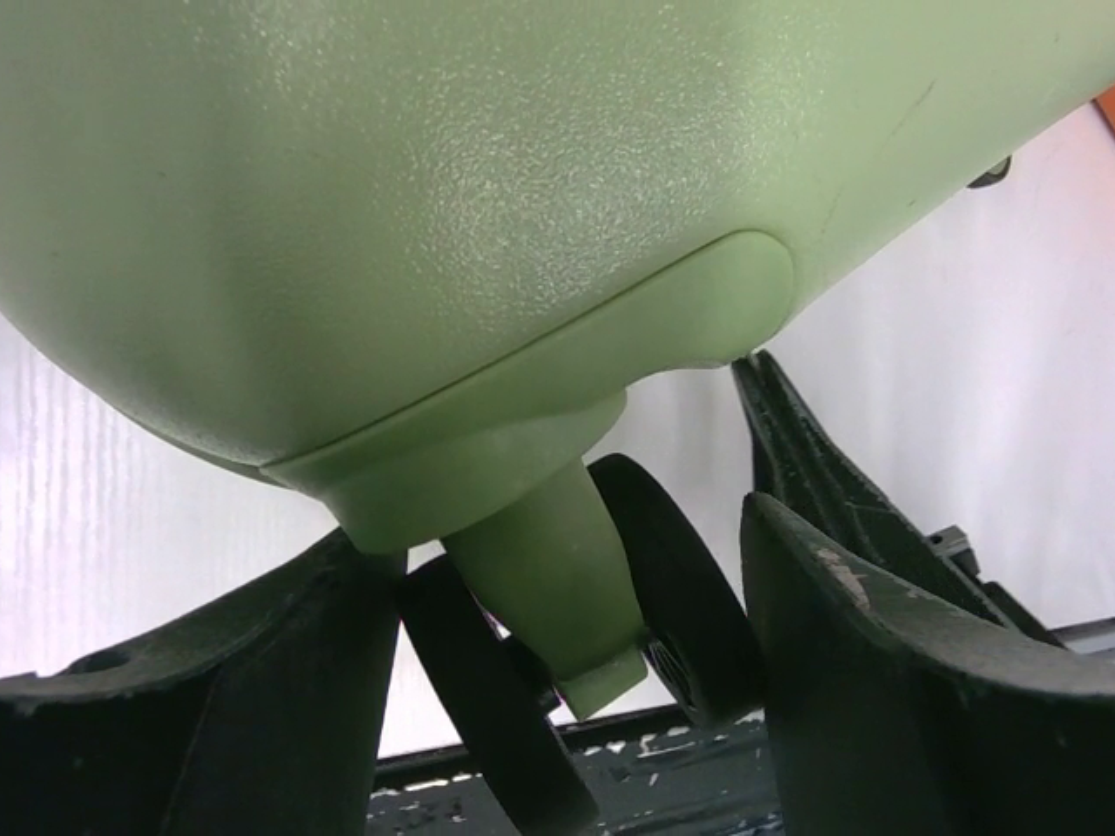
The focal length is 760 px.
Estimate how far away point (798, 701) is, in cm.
10.8
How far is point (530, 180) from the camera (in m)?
0.069
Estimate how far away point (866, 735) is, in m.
0.083
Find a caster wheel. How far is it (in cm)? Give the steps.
Position in the image: (704, 653)
Opposite edges: (615, 455), (732, 719)
Span in pixels = √((732 − 615)² + (719 − 455)²) = 289 px
Actual span ≈ 4.3 cm
Depth = focal length × actual span / span in pixels = 760 × 4.3 / 289 = 11.3 cm
